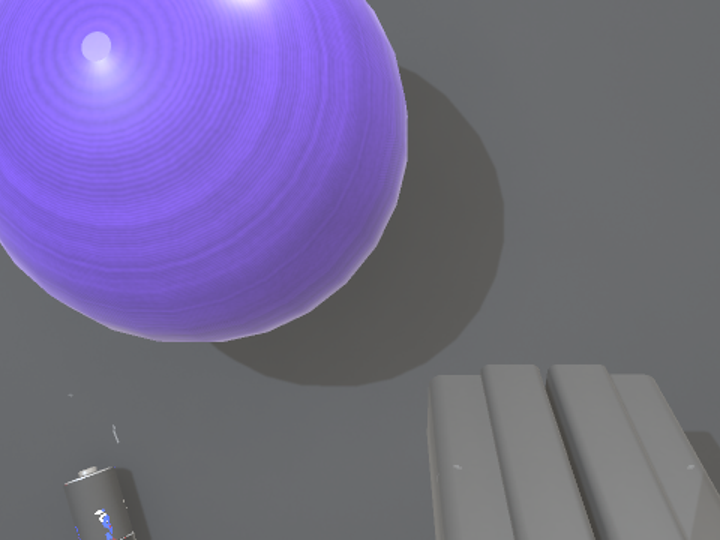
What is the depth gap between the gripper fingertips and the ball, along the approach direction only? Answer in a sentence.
That'd be 10 millimetres.
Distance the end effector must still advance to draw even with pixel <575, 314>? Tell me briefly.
Pixel <575, 314>: 53 millimetres.
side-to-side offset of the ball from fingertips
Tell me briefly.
Best guess: 46 millimetres to the left.
